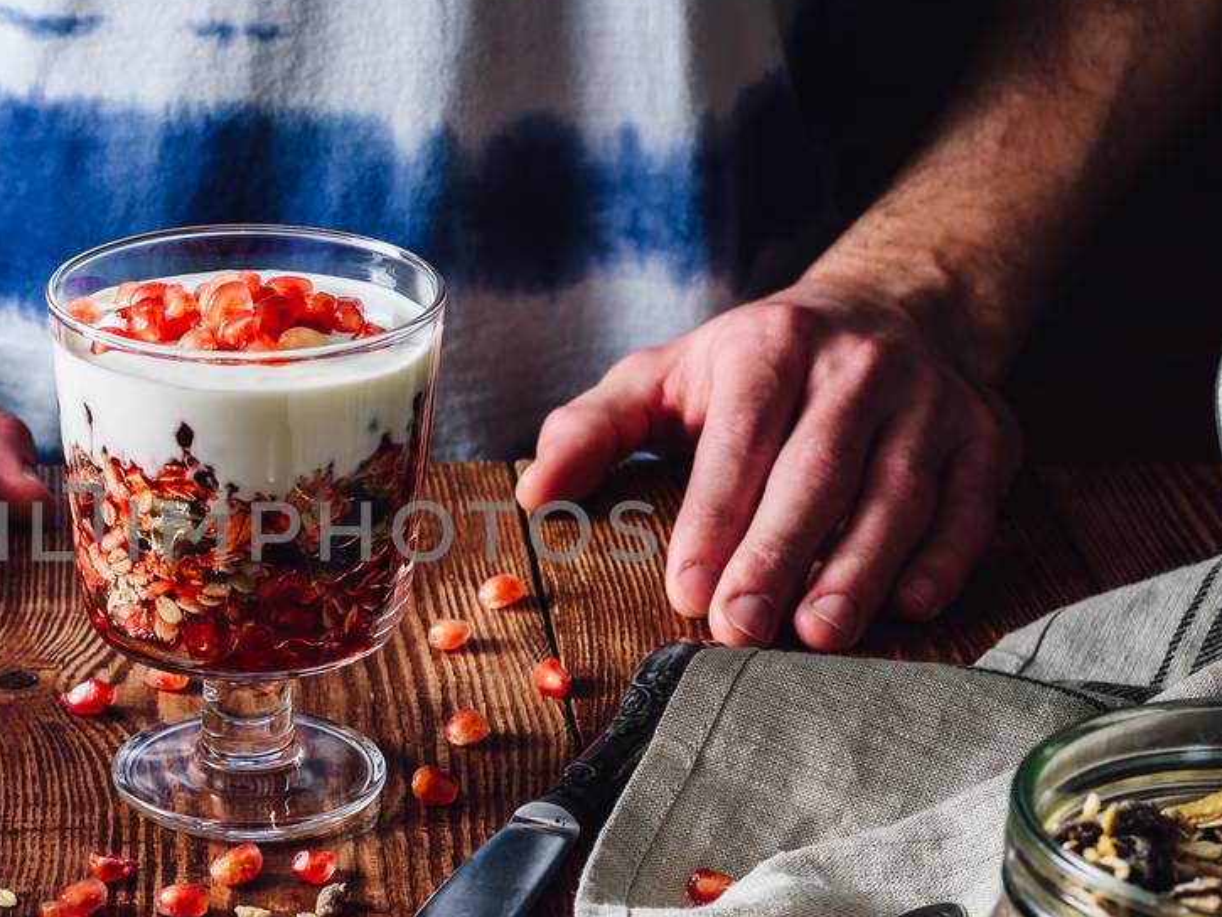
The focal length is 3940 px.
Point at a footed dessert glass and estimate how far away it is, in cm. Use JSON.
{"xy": [248, 499], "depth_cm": 82.4}
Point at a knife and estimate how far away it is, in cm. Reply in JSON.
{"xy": [491, 895], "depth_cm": 79.9}
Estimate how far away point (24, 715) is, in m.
0.89
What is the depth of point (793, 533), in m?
0.95
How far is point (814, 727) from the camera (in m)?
0.85
